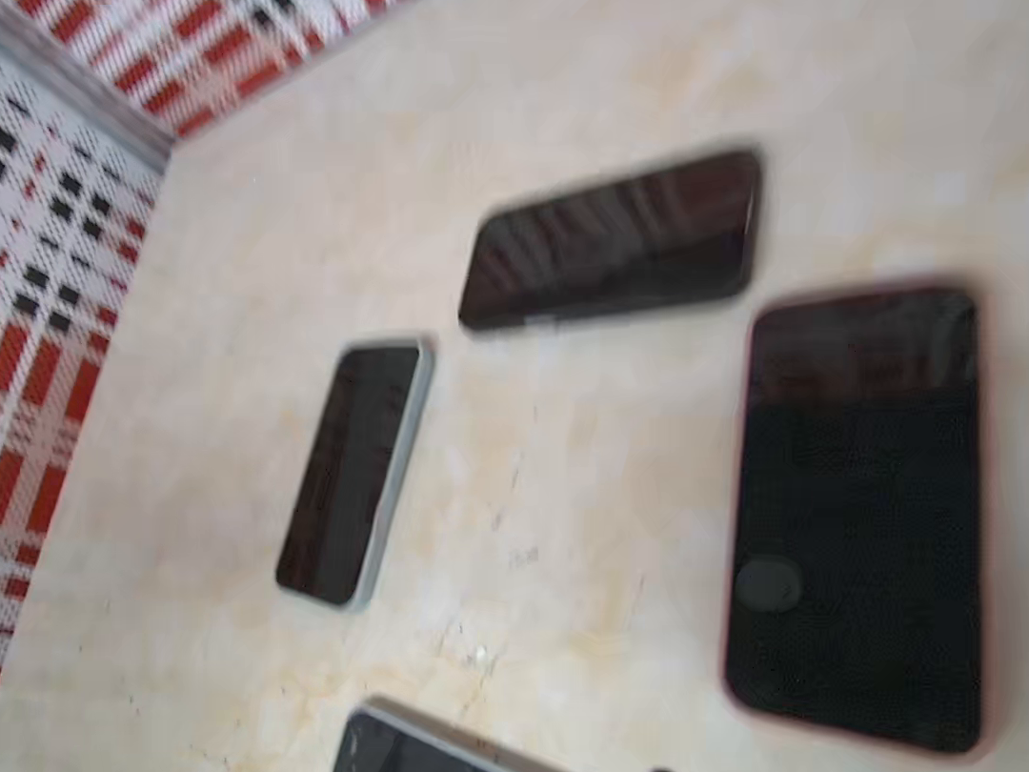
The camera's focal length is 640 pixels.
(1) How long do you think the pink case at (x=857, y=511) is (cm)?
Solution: 14.6
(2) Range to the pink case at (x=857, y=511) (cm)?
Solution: 21.6
